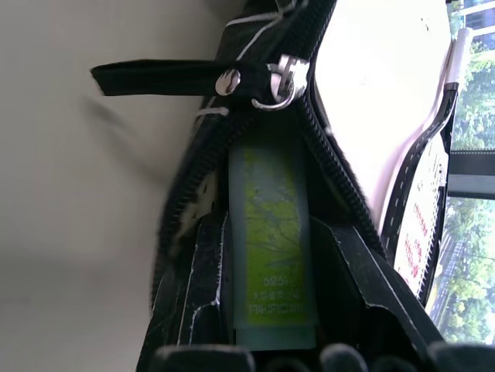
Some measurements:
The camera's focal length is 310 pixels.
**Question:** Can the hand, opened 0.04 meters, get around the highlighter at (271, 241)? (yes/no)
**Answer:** Yes.

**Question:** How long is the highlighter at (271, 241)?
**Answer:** Estimated 0.054 meters.

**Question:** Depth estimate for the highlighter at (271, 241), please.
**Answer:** It's roughly 0.077 meters from the lens.

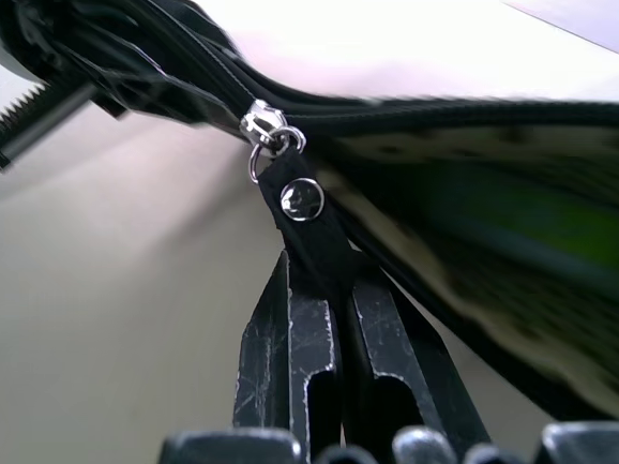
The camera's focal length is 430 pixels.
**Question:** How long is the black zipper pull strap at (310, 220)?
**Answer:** Estimated 0.030 meters.

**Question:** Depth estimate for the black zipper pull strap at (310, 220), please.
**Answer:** It's roughly 0.077 meters from the lens.

